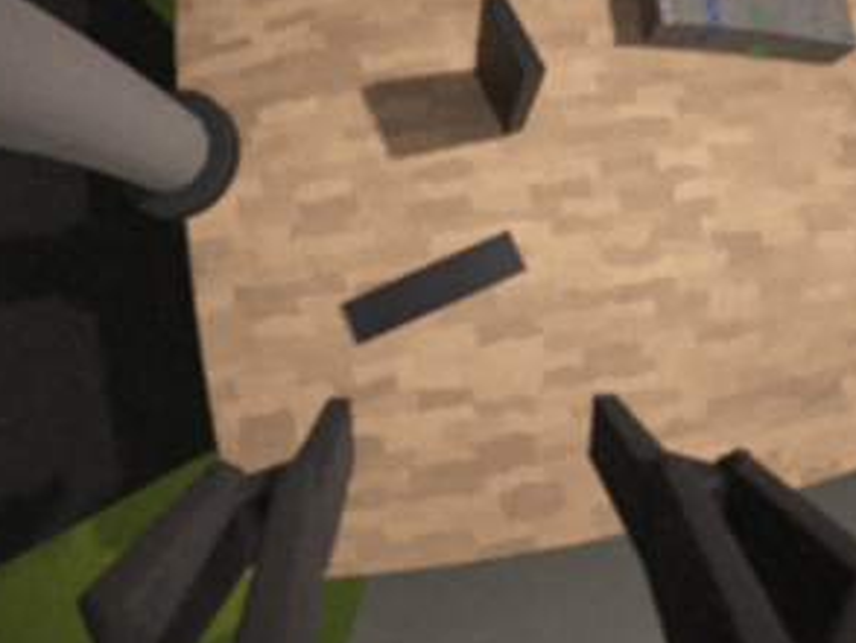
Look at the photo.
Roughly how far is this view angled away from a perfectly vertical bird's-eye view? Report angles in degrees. 2 degrees
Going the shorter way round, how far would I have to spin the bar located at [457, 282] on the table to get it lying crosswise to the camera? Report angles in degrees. 24 degrees
